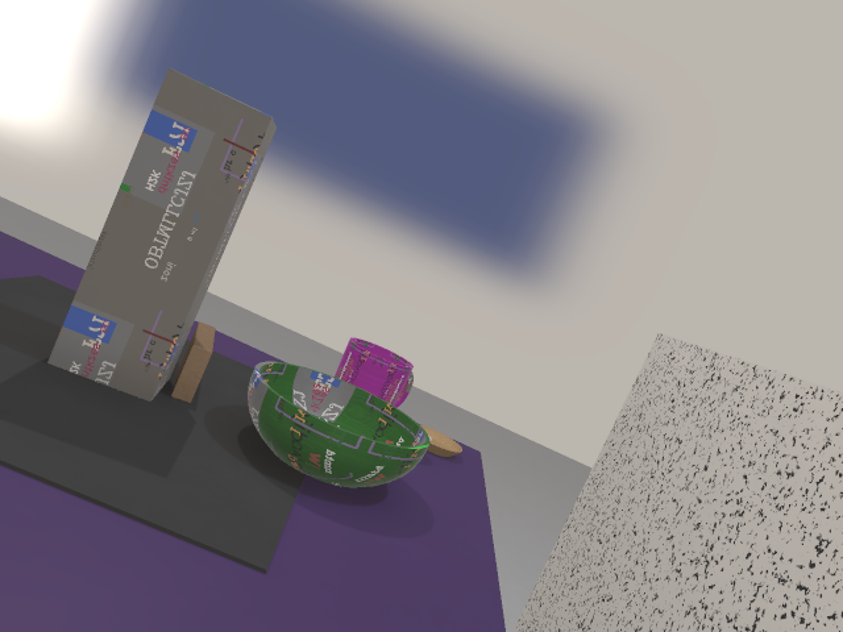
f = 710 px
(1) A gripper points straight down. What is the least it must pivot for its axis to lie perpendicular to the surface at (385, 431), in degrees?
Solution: 68 degrees
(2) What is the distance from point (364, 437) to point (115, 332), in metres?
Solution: 0.219 m
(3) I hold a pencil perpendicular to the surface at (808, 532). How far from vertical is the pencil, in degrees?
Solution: 90 degrees
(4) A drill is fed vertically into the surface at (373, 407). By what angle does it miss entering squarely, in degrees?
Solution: 83 degrees
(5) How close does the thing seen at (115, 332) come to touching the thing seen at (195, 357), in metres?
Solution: 0.006 m
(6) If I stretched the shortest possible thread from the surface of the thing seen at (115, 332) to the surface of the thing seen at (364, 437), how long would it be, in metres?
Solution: 0.066 m
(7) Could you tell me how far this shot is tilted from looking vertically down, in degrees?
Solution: 85 degrees
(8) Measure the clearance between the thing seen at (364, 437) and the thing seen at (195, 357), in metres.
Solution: 0.040 m
